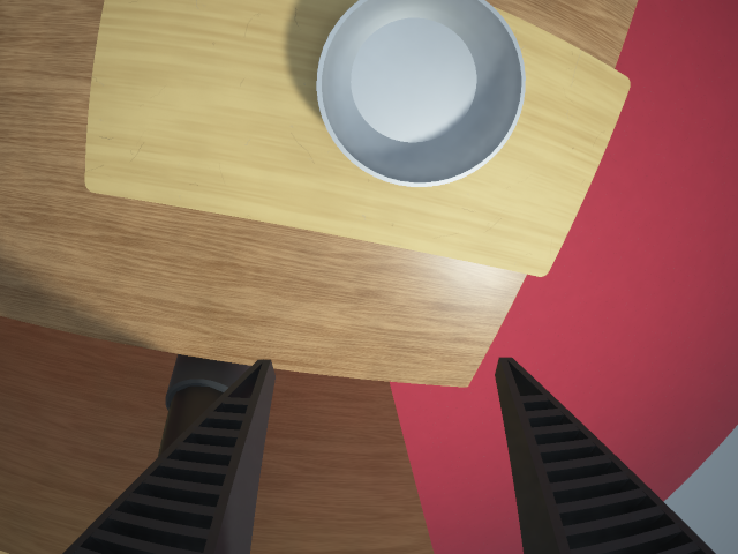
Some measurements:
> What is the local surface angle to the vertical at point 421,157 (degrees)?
49
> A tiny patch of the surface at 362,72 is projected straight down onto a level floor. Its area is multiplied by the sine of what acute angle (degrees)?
90
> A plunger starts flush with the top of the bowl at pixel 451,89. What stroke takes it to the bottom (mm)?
33
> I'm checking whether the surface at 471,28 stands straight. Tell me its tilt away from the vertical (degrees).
50
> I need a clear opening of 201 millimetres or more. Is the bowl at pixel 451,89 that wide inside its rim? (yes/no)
no
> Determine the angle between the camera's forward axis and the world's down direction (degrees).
33
